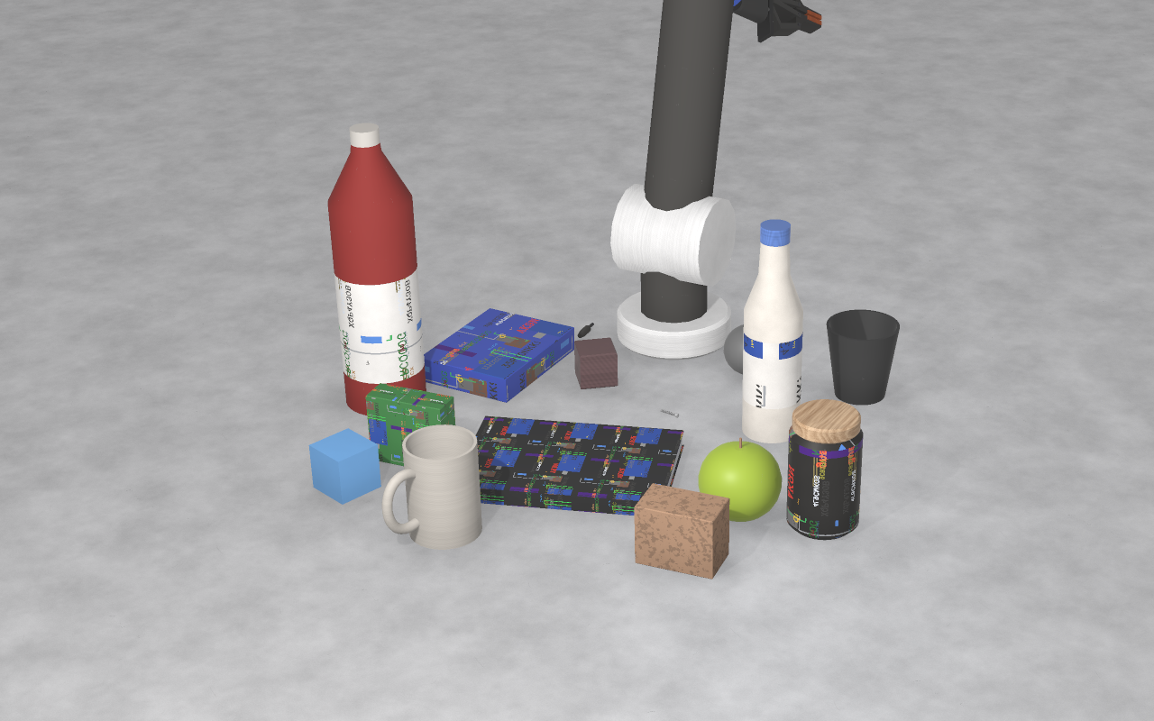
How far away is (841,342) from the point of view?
1930mm

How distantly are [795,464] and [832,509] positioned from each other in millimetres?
55

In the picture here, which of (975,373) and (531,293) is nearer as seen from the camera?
(975,373)

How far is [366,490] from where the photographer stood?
5.987 feet

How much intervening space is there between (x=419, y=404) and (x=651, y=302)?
36.2 cm

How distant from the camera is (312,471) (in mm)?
1831

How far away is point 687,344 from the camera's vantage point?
6.760 feet

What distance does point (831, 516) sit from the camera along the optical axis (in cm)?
170.8

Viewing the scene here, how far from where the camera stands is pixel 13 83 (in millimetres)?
3055

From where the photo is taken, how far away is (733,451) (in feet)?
5.69

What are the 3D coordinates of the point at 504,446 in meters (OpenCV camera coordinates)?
(-0.074, 0.088, 1.867)

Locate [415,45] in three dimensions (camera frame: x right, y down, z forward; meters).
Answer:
(-0.281, -0.547, 3.186)

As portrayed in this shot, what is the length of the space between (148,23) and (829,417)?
6.752ft

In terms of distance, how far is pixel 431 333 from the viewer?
84.74 inches

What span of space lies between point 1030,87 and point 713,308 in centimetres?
103.0

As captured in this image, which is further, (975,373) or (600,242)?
(600,242)

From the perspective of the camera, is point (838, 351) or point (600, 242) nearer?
point (838, 351)
